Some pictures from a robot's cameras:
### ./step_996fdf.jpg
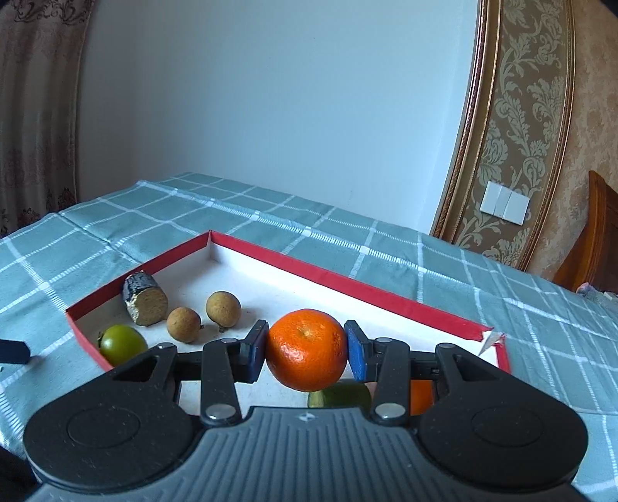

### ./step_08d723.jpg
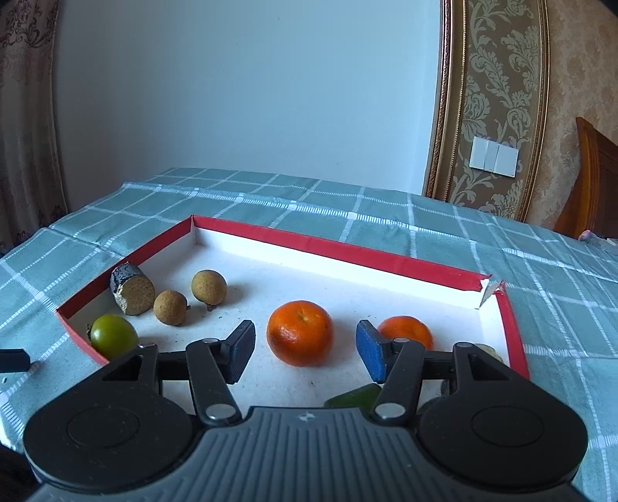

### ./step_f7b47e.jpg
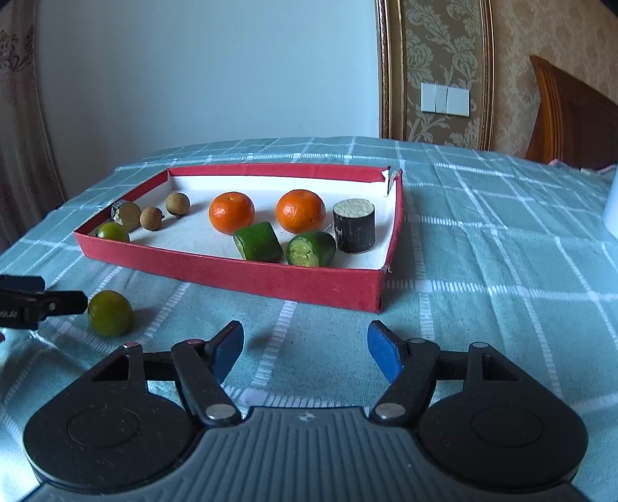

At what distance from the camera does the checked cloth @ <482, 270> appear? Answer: around 20.8 centimeters
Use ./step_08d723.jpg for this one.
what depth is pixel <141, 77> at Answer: around 64.3 centimeters
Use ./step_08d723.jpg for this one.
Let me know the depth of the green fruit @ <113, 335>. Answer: around 15.1 centimeters
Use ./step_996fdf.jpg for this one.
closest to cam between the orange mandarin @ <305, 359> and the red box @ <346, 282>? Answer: the orange mandarin
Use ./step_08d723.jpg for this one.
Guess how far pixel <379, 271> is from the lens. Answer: around 25.6 centimeters
